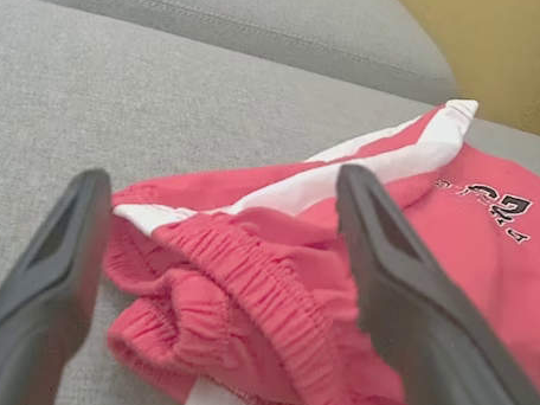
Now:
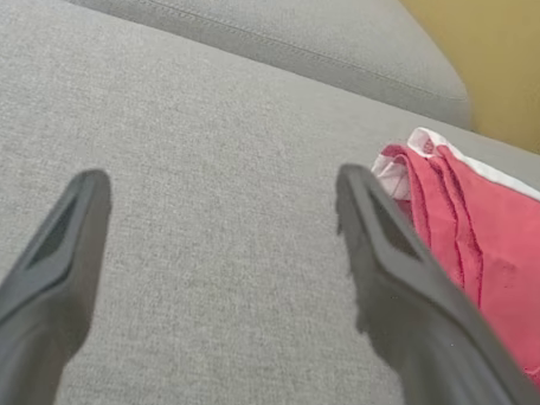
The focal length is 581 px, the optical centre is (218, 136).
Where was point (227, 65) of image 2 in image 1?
[200, 57]
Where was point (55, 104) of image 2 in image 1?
[8, 113]
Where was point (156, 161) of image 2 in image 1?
[122, 171]
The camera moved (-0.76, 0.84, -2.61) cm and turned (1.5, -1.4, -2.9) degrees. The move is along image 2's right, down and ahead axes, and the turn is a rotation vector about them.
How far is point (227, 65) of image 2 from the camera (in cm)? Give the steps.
Same point in image 1: (200, 57)
Lens distortion: small
Without the rotation = (200, 57) rotated by (-1.5, 1.4, 2.9) degrees = (218, 72)
Parallax in x = 218 − 227 = -9 px, too small to triangulate
Depth by eye ≈ 45.5 cm
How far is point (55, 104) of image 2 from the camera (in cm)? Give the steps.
Same point in image 1: (8, 113)
Lens distortion: small
Without the rotation = (8, 113) rotated by (-1.5, 1.4, 2.9) degrees = (25, 118)
Parallax in x = 25 − 55 = -30 px
Pixels from centre = 25 − 218 = -193 px
Depth = (focal length × move right − pixels from centre × move ahead) ÷ parallax = (581 × (-0.76) − (-193) × (-2.61)) ÷ (-30) = (-441.56 − 503.73) ÷ (-30) = -945.29 ÷ (-30) = 31.5 cm
